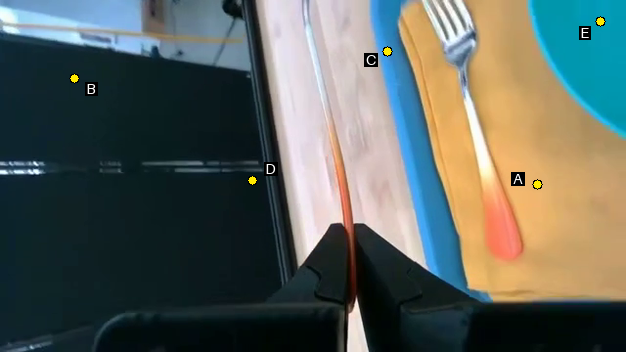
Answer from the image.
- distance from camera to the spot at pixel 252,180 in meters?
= 2.26
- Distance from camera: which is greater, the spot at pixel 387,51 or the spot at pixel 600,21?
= spot at pixel 387,51
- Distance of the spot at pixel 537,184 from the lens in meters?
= 0.18
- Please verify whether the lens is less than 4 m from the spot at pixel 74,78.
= yes
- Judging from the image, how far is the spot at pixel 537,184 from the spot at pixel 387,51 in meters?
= 0.16
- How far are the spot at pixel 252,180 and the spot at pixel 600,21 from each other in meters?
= 2.19
